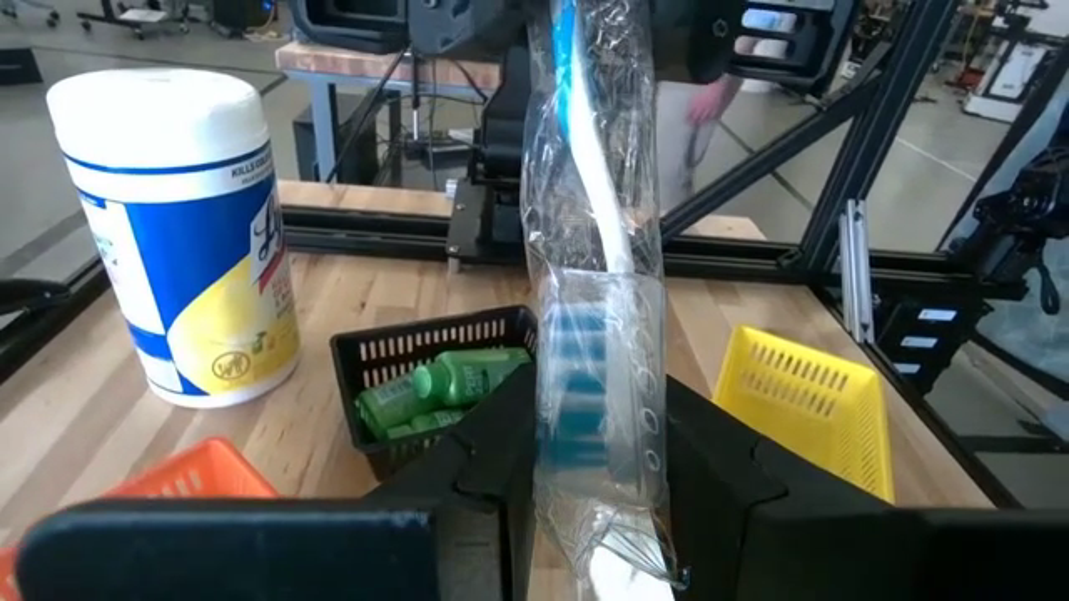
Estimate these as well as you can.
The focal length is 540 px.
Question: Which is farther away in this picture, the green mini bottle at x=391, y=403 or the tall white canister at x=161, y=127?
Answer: The green mini bottle.

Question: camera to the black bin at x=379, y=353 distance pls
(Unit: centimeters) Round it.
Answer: Close to 41 cm.

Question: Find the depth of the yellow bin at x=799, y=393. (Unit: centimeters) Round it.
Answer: About 45 cm.

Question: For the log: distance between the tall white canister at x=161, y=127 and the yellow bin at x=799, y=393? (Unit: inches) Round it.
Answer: Close to 19 in.

